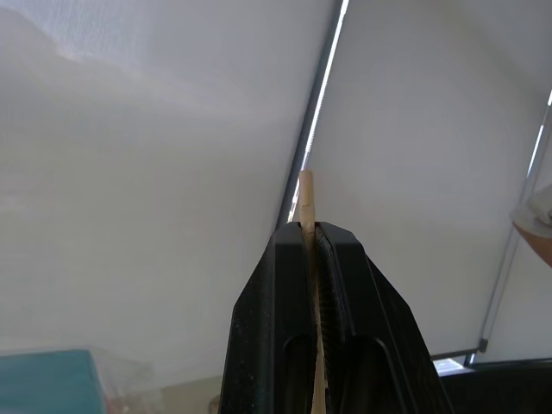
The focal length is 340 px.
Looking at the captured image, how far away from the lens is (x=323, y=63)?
65.1 centimetres

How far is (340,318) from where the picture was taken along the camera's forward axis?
6.5cm

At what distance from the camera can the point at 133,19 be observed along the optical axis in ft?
1.456

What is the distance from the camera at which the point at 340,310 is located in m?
0.065

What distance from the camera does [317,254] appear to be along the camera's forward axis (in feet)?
0.285

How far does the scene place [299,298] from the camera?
2.53 inches

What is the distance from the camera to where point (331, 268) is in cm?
7.3

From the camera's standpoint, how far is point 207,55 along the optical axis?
519 mm

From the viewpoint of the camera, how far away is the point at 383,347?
0.195 ft

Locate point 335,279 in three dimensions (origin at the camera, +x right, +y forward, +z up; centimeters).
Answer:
(1.2, 7.0, -1.5)

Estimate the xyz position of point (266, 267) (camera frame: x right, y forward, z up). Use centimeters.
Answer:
(-0.2, 7.4, -1.3)
